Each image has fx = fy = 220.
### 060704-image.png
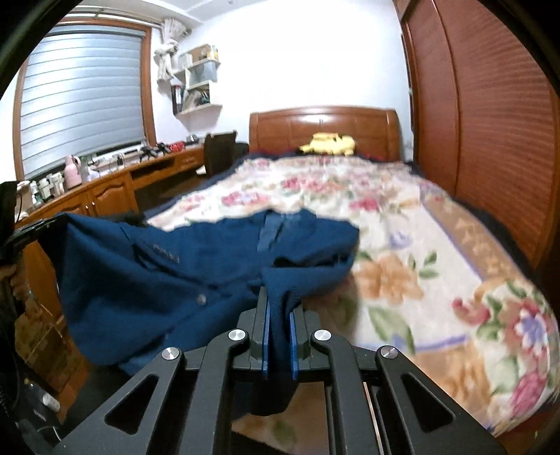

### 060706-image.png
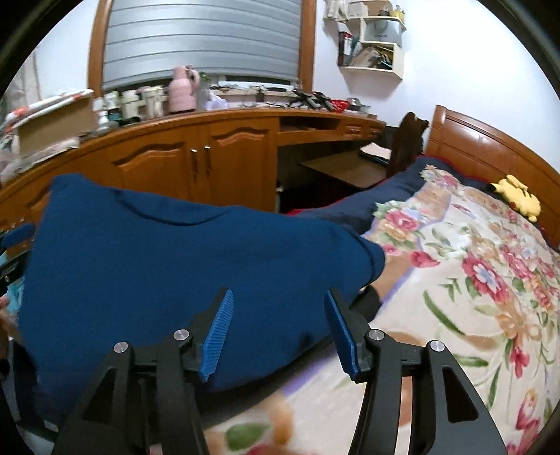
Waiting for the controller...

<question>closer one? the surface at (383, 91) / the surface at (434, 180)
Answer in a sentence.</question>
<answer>The surface at (434, 180) is nearer the lens.</answer>
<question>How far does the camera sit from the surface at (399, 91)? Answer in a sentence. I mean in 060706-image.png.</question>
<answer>The camera is 1.21 meters from the surface at (399, 91).</answer>
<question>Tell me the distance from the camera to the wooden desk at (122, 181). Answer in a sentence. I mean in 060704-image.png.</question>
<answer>It's 1.17 meters away.</answer>
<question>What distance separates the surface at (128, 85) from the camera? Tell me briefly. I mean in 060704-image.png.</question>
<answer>1.29 meters.</answer>
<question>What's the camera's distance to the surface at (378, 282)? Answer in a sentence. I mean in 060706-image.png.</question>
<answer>The camera is 0.29 meters from the surface at (378, 282).</answer>
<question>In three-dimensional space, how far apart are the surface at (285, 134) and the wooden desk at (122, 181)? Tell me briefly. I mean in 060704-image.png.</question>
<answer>~1.39 meters</answer>
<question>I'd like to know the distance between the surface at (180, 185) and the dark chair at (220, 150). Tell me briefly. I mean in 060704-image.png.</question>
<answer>Roughly 0.50 meters.</answer>
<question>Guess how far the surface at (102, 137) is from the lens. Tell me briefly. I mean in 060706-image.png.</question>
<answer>0.47 meters, roughly.</answer>
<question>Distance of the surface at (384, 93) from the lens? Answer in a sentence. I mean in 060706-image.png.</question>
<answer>The surface at (384, 93) sits about 1.31 meters away.</answer>
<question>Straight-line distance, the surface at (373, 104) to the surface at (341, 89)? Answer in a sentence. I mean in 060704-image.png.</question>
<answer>I get 0.31 meters.</answer>
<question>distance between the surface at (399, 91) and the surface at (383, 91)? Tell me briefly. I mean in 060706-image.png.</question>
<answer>About 0.14 meters apart.</answer>
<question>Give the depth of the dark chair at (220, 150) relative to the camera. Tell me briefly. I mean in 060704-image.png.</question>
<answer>Approximately 1.59 meters.</answer>
